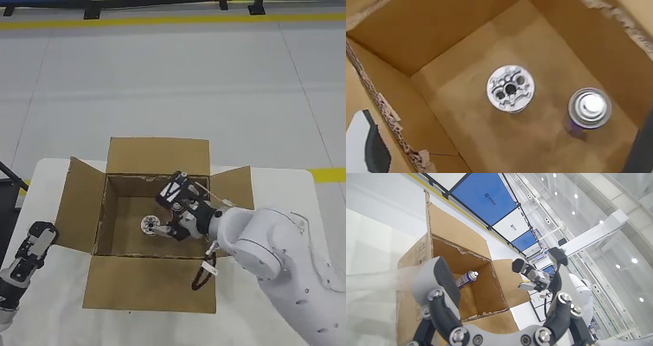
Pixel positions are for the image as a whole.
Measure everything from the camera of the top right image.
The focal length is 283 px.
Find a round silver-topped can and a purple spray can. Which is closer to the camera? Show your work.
Round silver-topped can: at (512, 87), depth ≈ 34.9 cm
Purple spray can: at (587, 107), depth ≈ 28.8 cm
Depths: 28.8 < 34.9
Closer to the camera: purple spray can
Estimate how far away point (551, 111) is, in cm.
38.9
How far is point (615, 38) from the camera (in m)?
0.286
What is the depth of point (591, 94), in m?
0.290
